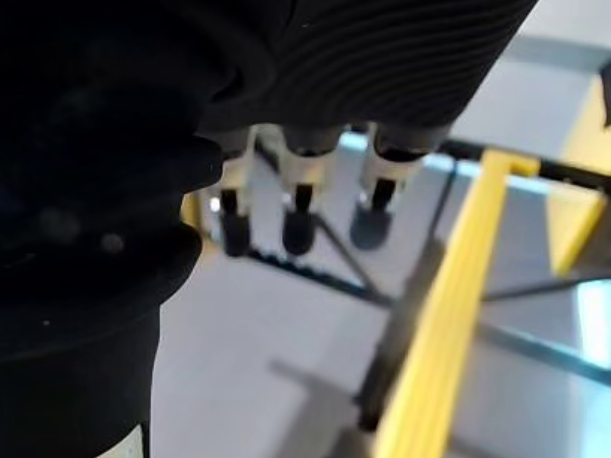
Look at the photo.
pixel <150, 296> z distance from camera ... 0.064m.
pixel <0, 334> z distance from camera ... 0.051m.
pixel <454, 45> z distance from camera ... 0.084m.
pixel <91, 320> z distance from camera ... 0.057m.
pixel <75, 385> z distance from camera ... 0.063m.
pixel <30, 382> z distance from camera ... 0.059m.
